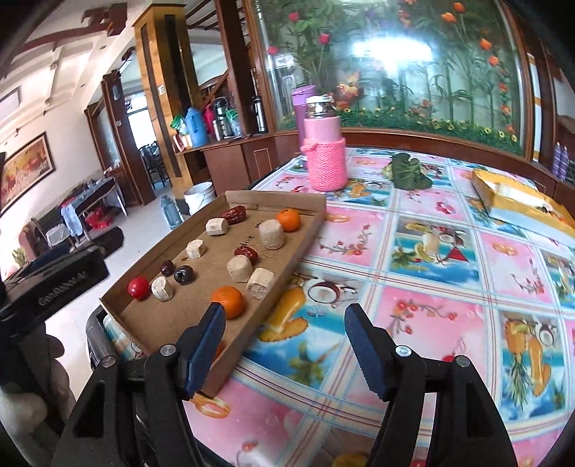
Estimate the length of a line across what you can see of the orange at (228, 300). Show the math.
Real size ≈ 3.5 cm
Edges: (219, 288), (241, 315)
Size in pixels = √((241 − 219)² + (315 − 288)²) = 35 px
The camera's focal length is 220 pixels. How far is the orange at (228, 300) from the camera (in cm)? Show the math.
Distance = focal length × real size ÷ size in pixels = 220 × 3.5 ÷ 35 = 22.0 cm
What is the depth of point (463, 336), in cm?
14.3
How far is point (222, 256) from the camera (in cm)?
29.7
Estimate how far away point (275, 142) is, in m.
1.464
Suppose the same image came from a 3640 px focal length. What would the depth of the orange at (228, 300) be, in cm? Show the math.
Distance = focal length × real size ÷ size in pixels = 3640 × 3.5 ÷ 35 = 364.0 cm
